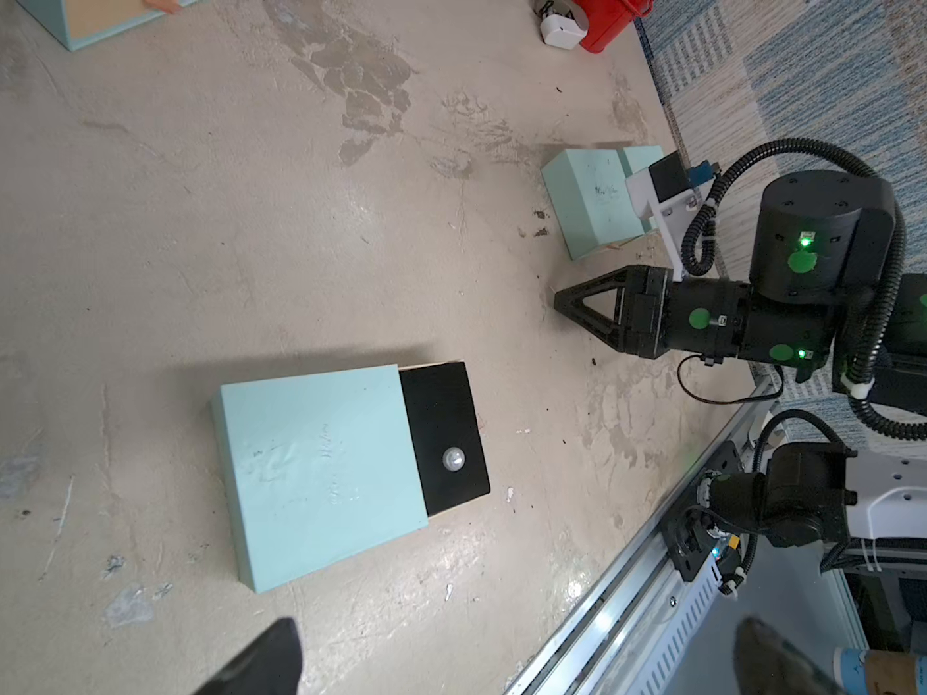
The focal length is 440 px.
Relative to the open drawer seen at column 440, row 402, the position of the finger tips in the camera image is lower.
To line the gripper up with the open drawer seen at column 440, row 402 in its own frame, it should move 2in left and 2in down.
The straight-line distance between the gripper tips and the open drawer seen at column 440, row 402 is 8in.
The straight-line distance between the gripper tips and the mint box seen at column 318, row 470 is 6in.
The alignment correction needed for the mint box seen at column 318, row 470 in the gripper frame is 4in left and 2in down.
